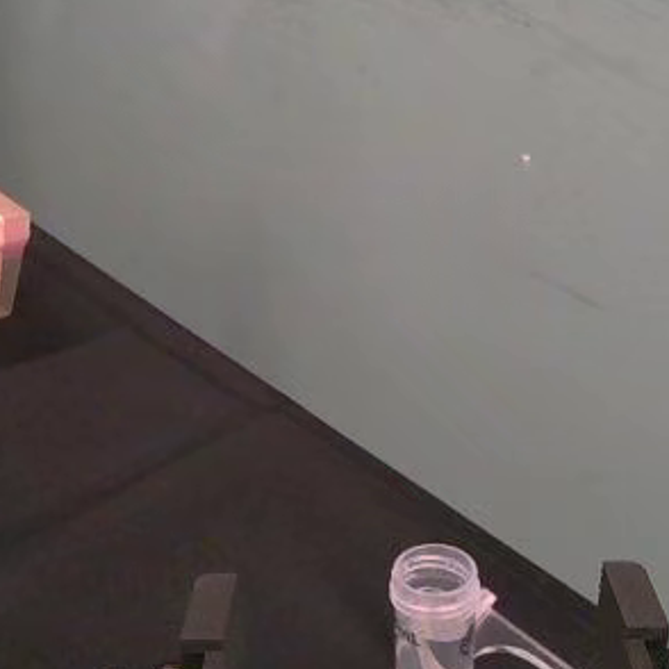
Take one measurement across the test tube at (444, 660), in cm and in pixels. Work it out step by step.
Real size: about 1.5 cm
Edges: (397, 662), (472, 659)
Size in pixels = sqrt((472 - 397)^2 + (662 - 659)^2) = 75 px
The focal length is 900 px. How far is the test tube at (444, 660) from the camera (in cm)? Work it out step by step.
Distance from the camera = focal length * real size / size in pixels = 900 * 1.5 / 75 = 18.0 cm
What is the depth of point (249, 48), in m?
0.838
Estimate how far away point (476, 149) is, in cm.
74.4
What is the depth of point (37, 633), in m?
0.279
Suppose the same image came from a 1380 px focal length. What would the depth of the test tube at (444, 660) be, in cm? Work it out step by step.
Distance from the camera = focal length * real size / size in pixels = 1380 * 1.5 / 75 = 27.6 cm
